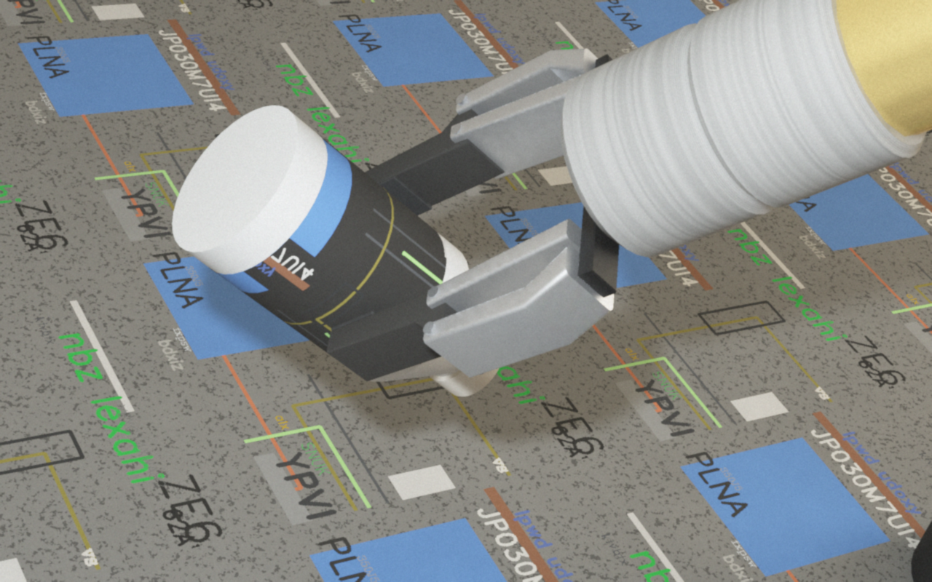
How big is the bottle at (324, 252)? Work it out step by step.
True size ≈ 8.9 cm
Edges: (204, 153), (390, 306)
Size in the image = √((390 - 204)² + (306 - 153)²) = 241 px
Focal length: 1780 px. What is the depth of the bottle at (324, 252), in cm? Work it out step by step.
Depth = focal length × true size / size in the image = 1780 × 8.9 / 241 = 65.7 cm
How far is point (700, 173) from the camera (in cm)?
55.3
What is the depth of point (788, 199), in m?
0.561
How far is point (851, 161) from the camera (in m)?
0.539
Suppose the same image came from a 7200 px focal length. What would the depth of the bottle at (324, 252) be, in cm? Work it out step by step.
Depth = focal length × true size / size in the image = 7200 × 8.9 / 241 = 265.9 cm
